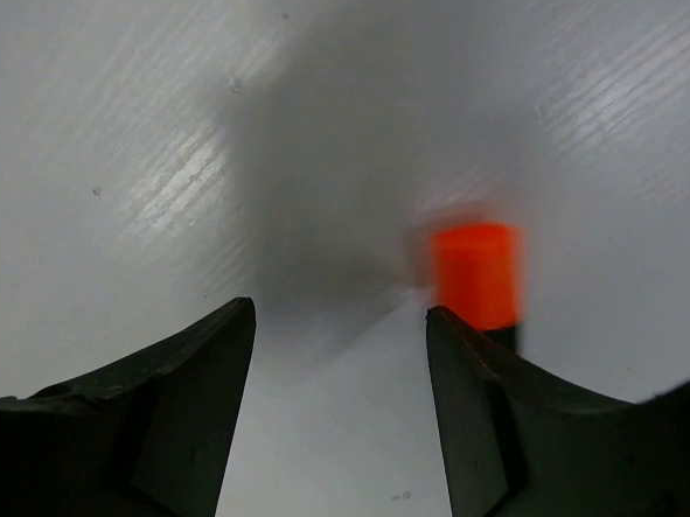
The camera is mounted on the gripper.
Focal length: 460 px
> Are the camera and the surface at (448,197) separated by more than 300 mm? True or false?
false
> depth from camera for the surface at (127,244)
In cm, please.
The depth is 15.2 cm.
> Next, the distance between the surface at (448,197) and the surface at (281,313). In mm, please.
About 70 mm apart.
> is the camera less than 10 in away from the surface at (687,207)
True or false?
true
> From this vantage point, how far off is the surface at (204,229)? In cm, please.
Roughly 15.0 cm.
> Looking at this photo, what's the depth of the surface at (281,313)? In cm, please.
Somewhere near 16.4 cm.
